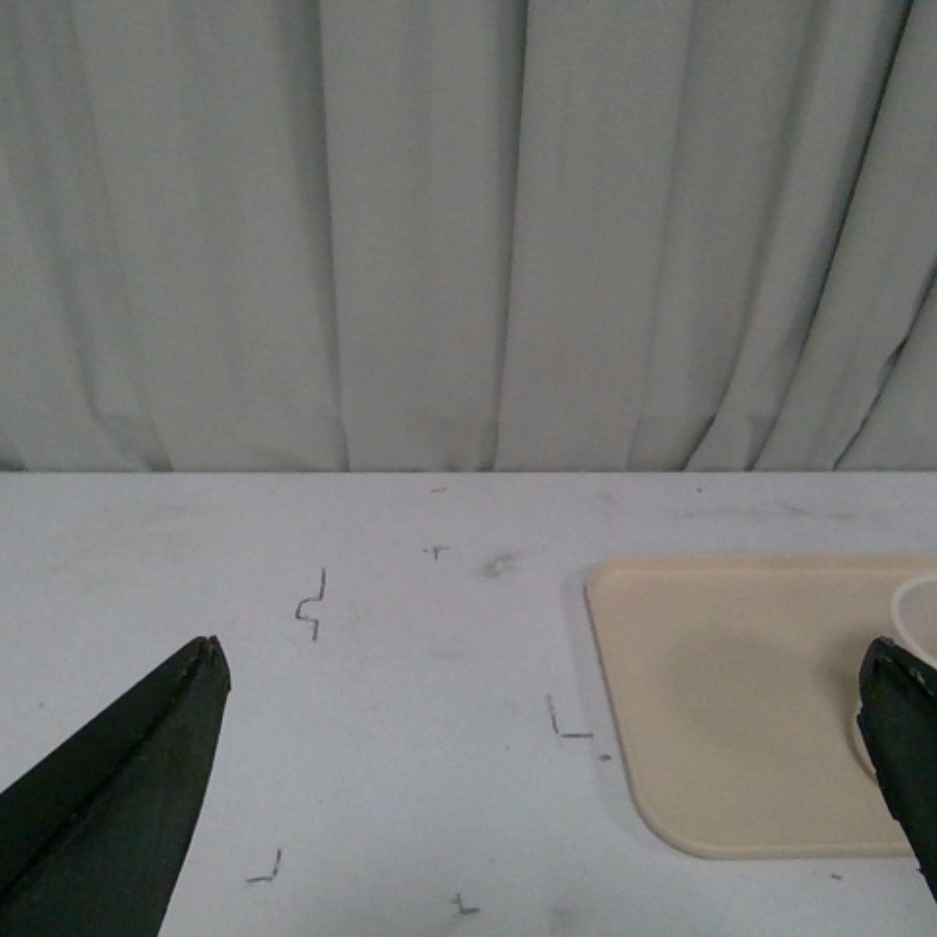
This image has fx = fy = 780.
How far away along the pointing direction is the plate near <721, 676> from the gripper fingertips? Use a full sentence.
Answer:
In the pointing direction, the distance still to close between the jaws and the plate near <721, 676> is 9.9 in.
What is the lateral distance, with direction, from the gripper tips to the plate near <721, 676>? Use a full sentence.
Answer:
The horizontal offset in the image from the tool tip to the plate near <721, 676> is 5.7 in to the right.
